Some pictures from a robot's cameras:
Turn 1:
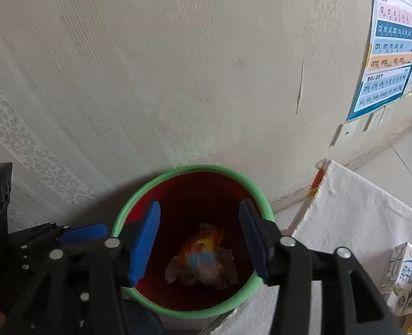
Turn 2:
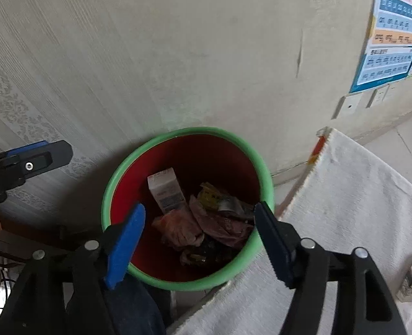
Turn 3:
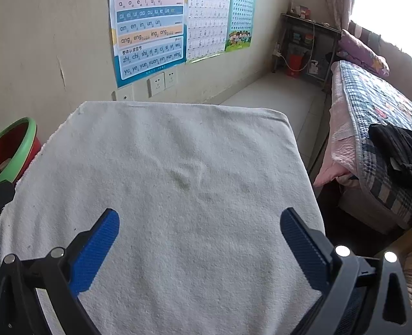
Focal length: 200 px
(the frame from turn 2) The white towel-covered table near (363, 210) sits 9 inches from the camera.
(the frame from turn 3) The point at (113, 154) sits 13 inches from the camera.
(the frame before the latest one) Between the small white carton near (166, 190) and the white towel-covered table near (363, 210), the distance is 13 inches.
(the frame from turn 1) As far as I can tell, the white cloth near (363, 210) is 10 inches from the camera.
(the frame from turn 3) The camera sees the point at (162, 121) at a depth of 16 inches.
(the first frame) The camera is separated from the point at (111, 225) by 19 inches.
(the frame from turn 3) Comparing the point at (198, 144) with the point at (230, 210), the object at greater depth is the point at (198, 144).
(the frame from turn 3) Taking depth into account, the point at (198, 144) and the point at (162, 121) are 4 inches apart.
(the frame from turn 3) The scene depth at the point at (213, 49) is 39 inches.
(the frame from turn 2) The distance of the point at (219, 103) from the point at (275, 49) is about 5 inches.
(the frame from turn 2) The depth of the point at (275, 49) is 10 inches.
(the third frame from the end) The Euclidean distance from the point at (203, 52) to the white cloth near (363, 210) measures 14 inches.
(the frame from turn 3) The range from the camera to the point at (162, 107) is 18 inches.
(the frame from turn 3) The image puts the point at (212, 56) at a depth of 40 inches.
